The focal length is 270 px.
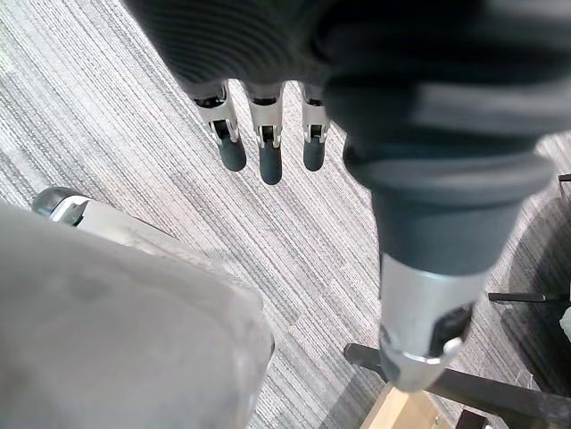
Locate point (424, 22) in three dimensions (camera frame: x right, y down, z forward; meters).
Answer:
(0.020, -0.030, 0.040)

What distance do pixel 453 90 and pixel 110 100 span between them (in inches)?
19.92

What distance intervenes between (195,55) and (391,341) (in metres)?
0.092

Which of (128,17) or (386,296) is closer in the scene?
(386,296)

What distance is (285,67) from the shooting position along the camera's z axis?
6.6 centimetres

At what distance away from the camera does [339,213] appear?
1.769ft

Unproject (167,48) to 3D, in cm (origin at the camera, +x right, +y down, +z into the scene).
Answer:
(-3.3, -4.5, 7.0)

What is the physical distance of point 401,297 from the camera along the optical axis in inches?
2.53

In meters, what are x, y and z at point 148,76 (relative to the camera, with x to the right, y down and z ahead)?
(-0.237, -0.239, 0.439)

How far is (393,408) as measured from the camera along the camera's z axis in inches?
13.47

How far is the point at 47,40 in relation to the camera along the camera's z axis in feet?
1.285

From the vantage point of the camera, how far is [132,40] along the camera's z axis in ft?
1.445

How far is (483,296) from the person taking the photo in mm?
620

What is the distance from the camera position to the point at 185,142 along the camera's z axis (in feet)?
1.447

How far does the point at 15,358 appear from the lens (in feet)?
0.505

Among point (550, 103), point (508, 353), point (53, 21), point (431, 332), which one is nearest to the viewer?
point (550, 103)

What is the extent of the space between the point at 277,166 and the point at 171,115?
0.372m

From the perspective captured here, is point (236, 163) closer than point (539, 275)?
Yes

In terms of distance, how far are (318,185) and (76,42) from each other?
0.453 metres

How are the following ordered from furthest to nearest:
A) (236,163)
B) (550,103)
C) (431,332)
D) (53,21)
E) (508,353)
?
(508,353) → (53,21) → (236,163) → (431,332) → (550,103)

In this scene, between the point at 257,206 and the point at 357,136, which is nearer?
the point at 357,136

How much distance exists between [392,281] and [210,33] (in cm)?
7.3

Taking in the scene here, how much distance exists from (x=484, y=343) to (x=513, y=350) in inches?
4.11
